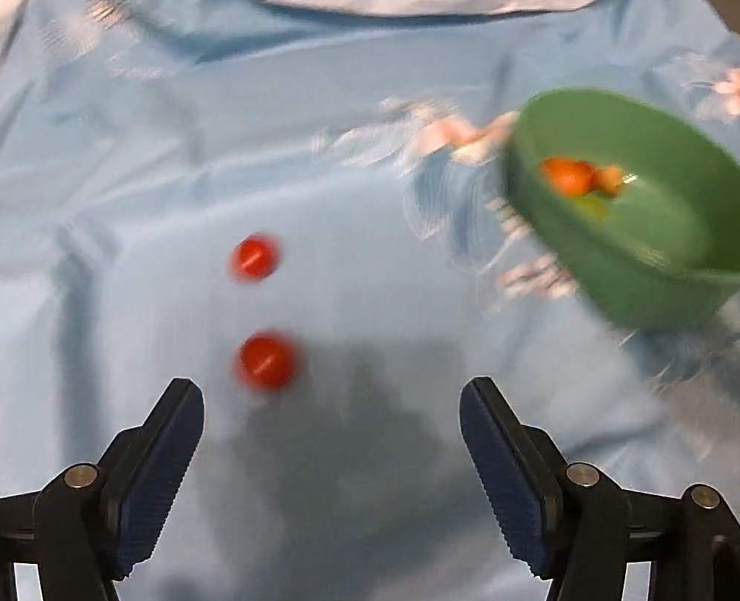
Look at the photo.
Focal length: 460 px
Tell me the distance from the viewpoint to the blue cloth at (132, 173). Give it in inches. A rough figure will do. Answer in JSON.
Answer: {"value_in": 11}
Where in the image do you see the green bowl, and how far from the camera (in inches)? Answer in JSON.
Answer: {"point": [672, 276], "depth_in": 8}
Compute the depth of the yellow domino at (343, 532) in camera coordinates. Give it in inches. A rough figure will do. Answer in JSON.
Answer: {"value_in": null}
